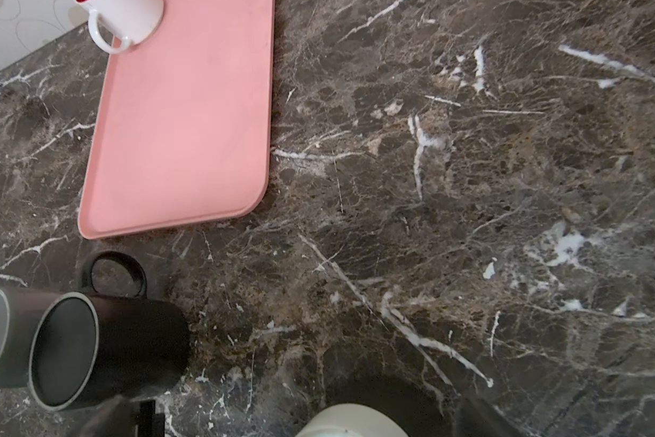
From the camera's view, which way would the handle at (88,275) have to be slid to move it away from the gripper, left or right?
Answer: left
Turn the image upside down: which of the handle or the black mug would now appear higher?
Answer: the black mug
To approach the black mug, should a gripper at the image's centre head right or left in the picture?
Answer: left
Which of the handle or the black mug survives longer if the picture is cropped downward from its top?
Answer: the black mug
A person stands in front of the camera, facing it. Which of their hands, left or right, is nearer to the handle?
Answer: right
